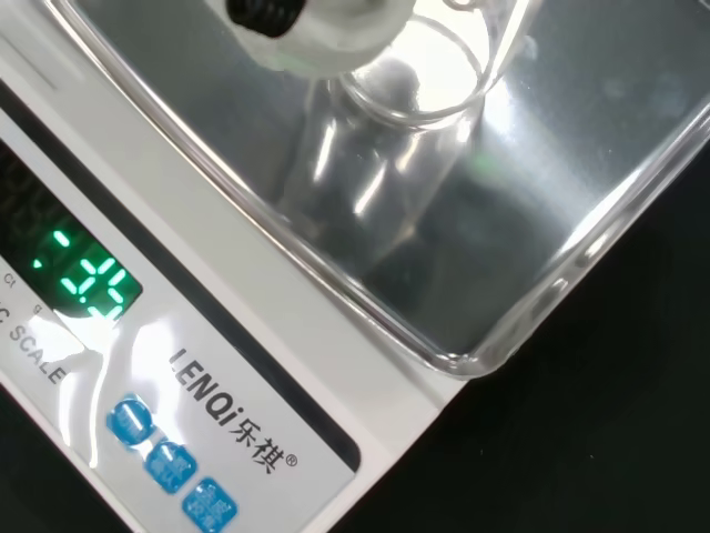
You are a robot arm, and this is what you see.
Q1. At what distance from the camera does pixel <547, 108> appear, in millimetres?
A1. 196 millimetres

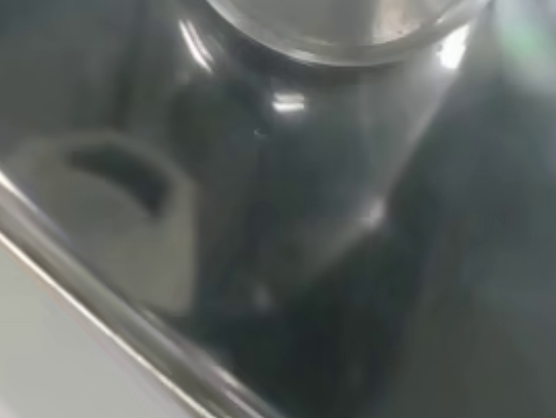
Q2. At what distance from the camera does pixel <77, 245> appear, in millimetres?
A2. 157 millimetres

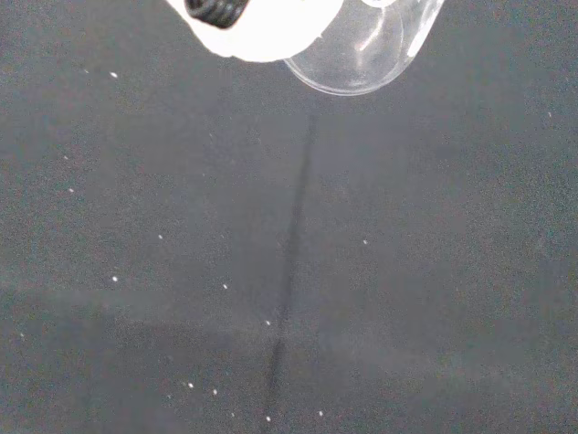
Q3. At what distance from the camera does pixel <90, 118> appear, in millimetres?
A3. 352 millimetres

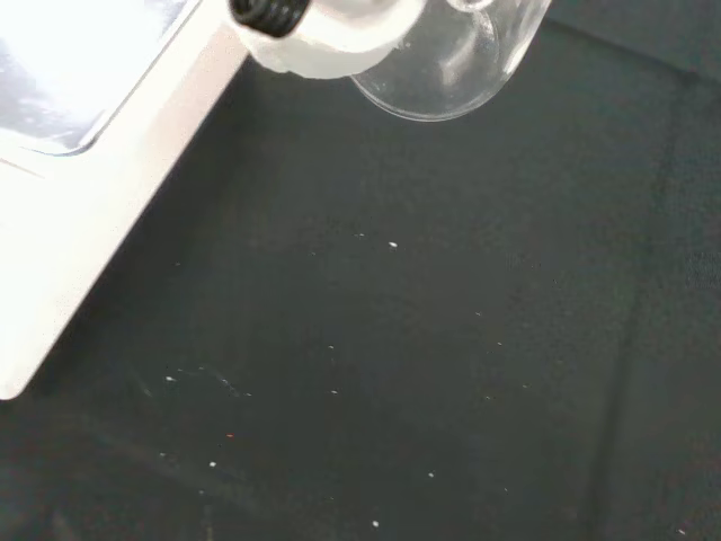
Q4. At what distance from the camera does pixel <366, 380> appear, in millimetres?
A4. 337 millimetres

